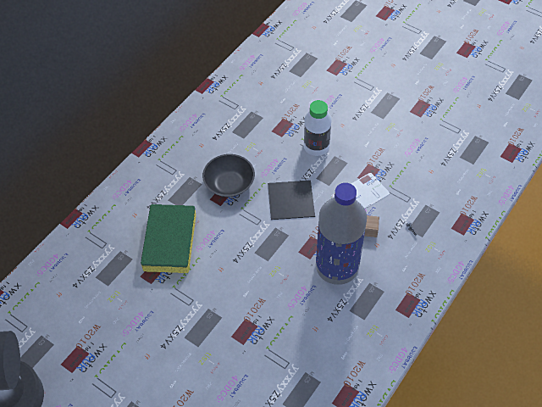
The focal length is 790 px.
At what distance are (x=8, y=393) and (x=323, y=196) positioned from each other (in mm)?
585

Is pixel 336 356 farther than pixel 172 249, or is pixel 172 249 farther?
pixel 172 249

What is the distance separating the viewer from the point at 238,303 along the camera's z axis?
4.034 feet

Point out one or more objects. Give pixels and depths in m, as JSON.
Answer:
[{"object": "sponge", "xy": [168, 238], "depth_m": 1.267}, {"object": "bottle", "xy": [317, 129], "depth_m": 1.331}, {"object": "tile", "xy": [290, 199], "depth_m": 1.335}]

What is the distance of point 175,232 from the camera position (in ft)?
4.179

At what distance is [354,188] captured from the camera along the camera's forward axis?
1.098 meters

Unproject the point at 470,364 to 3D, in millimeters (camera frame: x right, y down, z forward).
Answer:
(548, 441, 2175)

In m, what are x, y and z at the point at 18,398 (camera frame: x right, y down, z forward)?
(-0.353, 0.271, 1.104)

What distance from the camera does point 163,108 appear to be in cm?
160.4

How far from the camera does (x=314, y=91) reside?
1.476 metres

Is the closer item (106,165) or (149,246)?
(149,246)

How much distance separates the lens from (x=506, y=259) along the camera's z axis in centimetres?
235.8

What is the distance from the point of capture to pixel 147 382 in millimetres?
1158

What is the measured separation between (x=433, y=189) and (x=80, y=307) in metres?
0.612

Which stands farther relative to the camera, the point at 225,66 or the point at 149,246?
the point at 225,66

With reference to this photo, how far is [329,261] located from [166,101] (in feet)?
1.905

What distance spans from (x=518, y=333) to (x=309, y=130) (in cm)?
119.1

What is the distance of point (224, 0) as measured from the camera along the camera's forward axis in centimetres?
159.8
